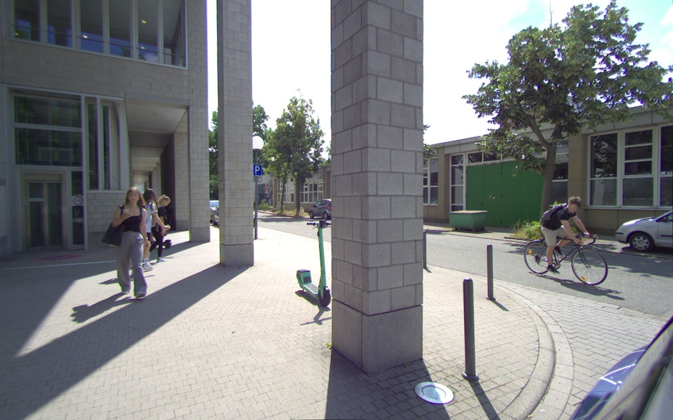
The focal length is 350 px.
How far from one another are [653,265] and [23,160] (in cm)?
1744

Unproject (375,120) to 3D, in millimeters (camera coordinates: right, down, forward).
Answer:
(379, -707, 2997)

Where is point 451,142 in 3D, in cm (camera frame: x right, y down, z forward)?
(724, -369, 2112)

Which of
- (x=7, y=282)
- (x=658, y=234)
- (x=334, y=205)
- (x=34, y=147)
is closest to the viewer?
(x=334, y=205)

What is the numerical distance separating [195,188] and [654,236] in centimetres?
1459

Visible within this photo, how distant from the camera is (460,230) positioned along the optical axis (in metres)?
16.7

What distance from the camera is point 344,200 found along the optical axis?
3.33 m

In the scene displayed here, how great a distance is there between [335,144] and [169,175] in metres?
18.8

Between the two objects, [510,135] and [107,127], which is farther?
[510,135]

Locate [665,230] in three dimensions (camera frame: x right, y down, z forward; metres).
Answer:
(9.52, 0.67, 9.92)

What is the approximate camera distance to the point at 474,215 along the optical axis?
16.6 meters

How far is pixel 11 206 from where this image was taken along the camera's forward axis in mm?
10254

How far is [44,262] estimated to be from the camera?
8.52 metres

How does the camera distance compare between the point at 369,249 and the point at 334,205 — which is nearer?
the point at 334,205

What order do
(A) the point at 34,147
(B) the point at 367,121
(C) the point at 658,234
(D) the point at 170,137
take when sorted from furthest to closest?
(D) the point at 170,137
(A) the point at 34,147
(C) the point at 658,234
(B) the point at 367,121

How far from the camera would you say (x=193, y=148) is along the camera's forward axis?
1236 cm

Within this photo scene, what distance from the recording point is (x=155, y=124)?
51.2 feet

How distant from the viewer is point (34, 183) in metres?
10.9

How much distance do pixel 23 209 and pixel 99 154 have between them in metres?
2.60

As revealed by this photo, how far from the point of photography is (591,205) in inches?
597

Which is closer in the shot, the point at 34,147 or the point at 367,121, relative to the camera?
the point at 367,121

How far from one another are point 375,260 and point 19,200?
1071 centimetres

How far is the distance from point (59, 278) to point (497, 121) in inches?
581
